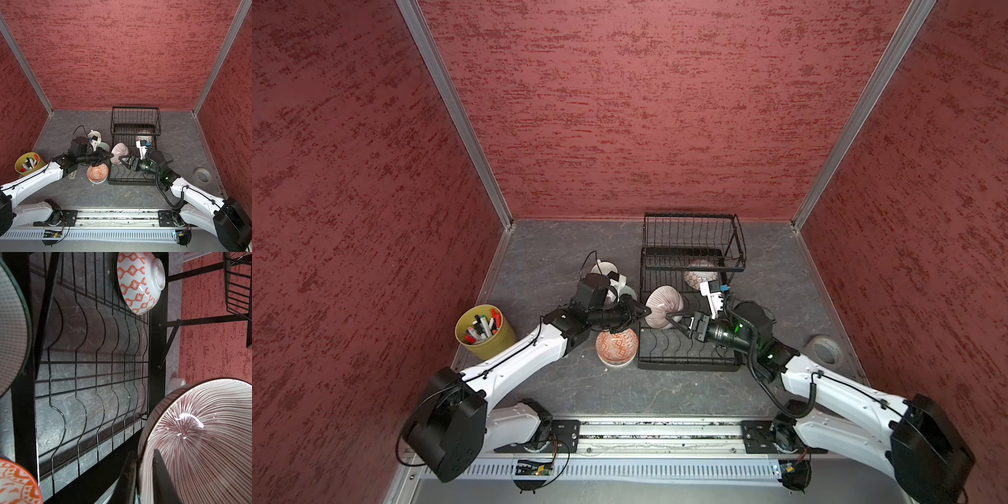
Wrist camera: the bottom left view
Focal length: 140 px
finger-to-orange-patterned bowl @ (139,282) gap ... 26 centimeters
